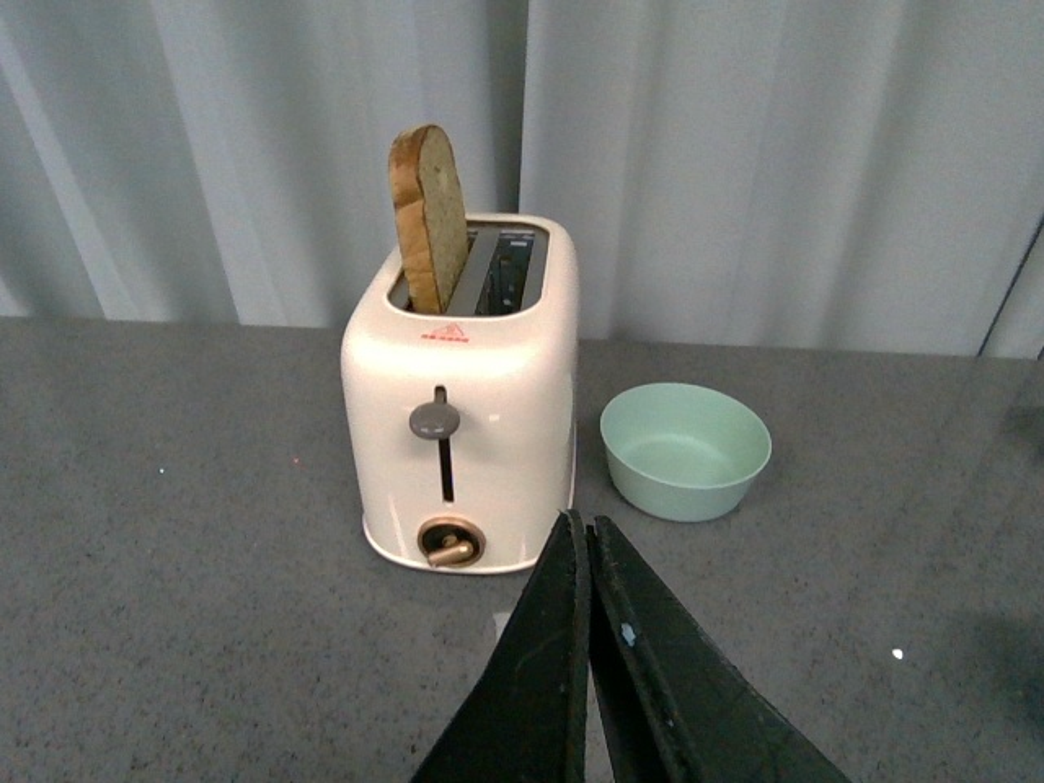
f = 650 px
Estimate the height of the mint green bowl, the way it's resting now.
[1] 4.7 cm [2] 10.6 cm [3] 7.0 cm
[1]
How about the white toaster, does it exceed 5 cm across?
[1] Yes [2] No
[1]
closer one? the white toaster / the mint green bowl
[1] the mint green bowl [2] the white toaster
[2]
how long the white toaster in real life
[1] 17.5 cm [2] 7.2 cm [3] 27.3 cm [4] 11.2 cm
[1]
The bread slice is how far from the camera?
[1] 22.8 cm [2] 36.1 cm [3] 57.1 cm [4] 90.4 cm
[2]
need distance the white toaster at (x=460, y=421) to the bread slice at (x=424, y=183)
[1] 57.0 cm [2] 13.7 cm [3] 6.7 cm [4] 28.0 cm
[2]
